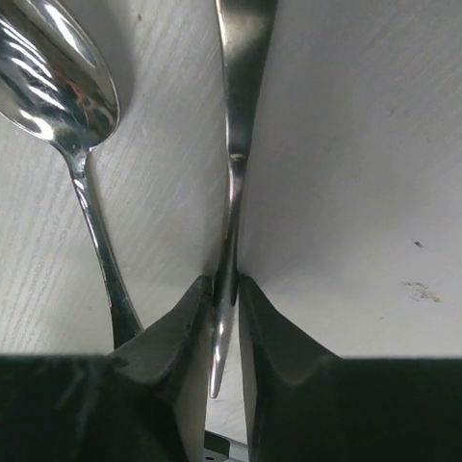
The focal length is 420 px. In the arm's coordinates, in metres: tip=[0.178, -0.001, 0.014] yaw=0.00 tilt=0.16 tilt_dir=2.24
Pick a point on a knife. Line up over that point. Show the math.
Knife: at (238, 96)
Spot straight below the gripper: (225, 284)
Offset right in the picture ~ 0.004 m
Offset up in the picture ~ 0.071 m
Picture right, in the arm's axes = (cos(yaw), sin(yaw)) = (cos(0.00), sin(0.00)) = (1.000, 0.000)
Picture up, in the arm's axes = (-sin(yaw), cos(yaw)) = (0.000, 1.000)
Move = offset right * picture right + offset up * picture up = 0.004 * (1.000, 0.000) + 0.071 * (0.000, 1.000) = (0.004, 0.071) m
New position = tip + move = (0.178, -0.001) + (0.004, 0.071) = (0.182, 0.070) m
Distance to move = sqrt(0.004**2 + 0.071**2) = 0.071 m
Lined up before the move (within 0.02 m)? 0.071 >= 0.02, so no
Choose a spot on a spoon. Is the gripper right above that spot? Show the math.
Spoon: at (36, 72)
Spot straight below the gripper: (225, 284)
Offset right in the picture ~ -0.040 m
Offset up in the picture ~ 0.079 m
Picture right, in the arm's axes = (cos(yaw), sin(yaw)) = (cos(0.00), sin(0.00)) = (1.000, 0.000)
Picture up, in the arm's axes = (-sin(yaw), cos(yaw)) = (0.000, 1.000)
Move = offset right * picture right + offset up * picture up = -0.040 * (1.000, 0.000) + 0.079 * (0.000, 1.000) = (-0.040, 0.079) m
New position = tip + move = (0.178, -0.001) + (-0.040, 0.079) = (0.138, 0.078) m
Distance to move = sqrt((-0.040)**2 + 0.079**2) = 0.089 m
Lined up (within 0.02 m)? 0.089 >= 0.02, so no
